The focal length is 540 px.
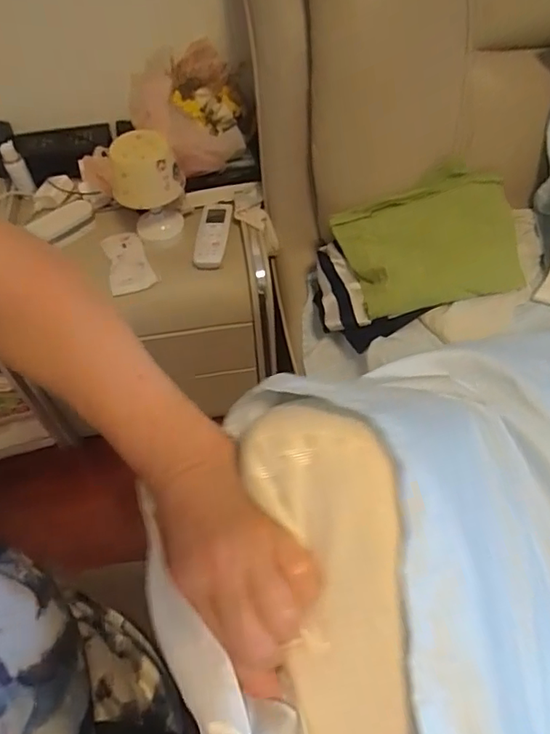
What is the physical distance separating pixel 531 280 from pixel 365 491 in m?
0.685

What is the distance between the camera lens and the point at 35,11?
74.4 centimetres

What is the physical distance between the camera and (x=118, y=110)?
1.056m

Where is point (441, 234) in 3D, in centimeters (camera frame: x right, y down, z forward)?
(25.6, -20.4, 82.4)

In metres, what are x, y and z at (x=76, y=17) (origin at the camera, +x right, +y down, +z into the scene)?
(-0.283, -0.500, 0.753)

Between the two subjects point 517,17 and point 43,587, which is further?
point 517,17

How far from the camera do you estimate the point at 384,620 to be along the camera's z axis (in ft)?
0.824

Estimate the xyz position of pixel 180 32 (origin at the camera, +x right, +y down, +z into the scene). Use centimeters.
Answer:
(-15.4, -54.5, 86.2)

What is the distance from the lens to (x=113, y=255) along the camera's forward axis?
3.001ft

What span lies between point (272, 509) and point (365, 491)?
0.190 ft

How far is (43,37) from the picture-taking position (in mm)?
810

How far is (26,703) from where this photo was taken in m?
0.257

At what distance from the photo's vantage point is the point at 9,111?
3.365 feet

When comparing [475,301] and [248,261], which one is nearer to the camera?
[475,301]

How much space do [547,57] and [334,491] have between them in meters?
0.783

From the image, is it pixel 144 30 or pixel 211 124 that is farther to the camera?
pixel 211 124

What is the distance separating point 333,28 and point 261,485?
1.060 meters

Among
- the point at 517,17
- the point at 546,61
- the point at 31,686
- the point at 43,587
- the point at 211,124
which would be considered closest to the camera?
the point at 31,686

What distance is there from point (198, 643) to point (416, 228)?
27.93 inches

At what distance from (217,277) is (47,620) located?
26.74 inches

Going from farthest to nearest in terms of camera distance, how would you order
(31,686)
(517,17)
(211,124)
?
(517,17)
(211,124)
(31,686)

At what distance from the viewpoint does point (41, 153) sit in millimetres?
981

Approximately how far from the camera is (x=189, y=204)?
0.949m
